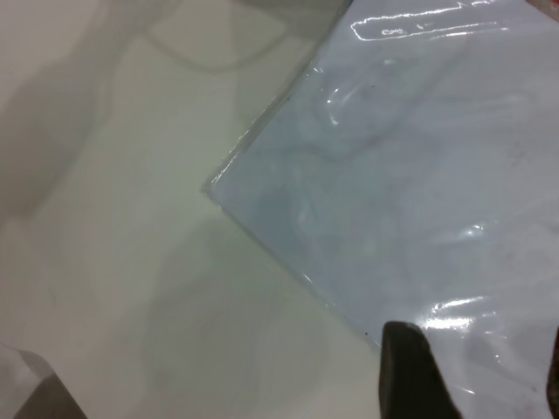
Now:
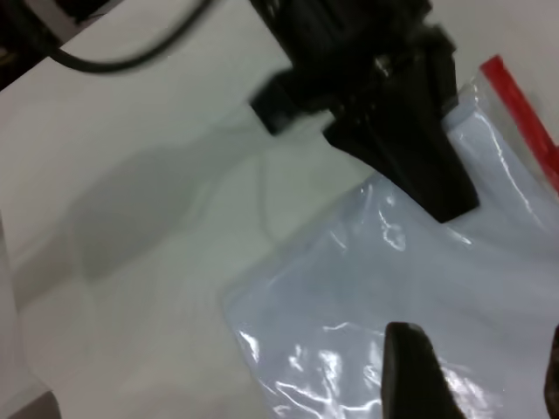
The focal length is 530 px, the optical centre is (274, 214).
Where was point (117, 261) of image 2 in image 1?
[56, 204]
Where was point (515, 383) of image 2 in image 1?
[478, 154]
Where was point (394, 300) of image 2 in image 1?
[344, 128]
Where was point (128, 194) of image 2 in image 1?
[42, 136]
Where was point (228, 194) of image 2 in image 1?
[147, 96]
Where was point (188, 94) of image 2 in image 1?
[68, 16]
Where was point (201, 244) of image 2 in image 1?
[137, 155]
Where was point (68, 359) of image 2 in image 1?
[43, 313]
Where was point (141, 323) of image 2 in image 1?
[104, 250]
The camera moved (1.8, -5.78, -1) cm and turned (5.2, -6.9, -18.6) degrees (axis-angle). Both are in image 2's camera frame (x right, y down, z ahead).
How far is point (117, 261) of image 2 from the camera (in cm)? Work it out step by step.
Match in image 1: (56, 204)
Lens distortion: small
Corrected for the turn = (56, 204) rotated by (-5.2, 6.9, 18.6) degrees = (133, 195)
Disparity in y = 195 − 261 = -66 px
Pixels from centre = 195 − 214 = -19 px
Depth = (focal length × move down − pixels from centre × move ahead) ÷ disparity = (530 × (-5.78) − (-19) × (-1)) ÷ (-66) = (-3063.4 − 19) ÷ (-66) = -3082.4 ÷ (-66) = 46.7 cm
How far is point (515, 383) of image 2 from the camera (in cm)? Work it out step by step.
Match in image 1: (478, 154)
Lens distortion: small
Corrected for the turn = (478, 154) rotated by (-5.2, 6.9, 18.6) degrees = (555, 282)
Disparity in y = 282 − 383 = -101 px
Pixels from centre = 282 − 214 = 68 px
Depth = (focal length × move down − pixels from centre × move ahead) ÷ disparity = (530 × (-5.78) − 68 × (-1)) ÷ (-101) = (-3063.4 − (-68)) ÷ (-101) = -2995.4 ÷ (-101) = 29.7 cm
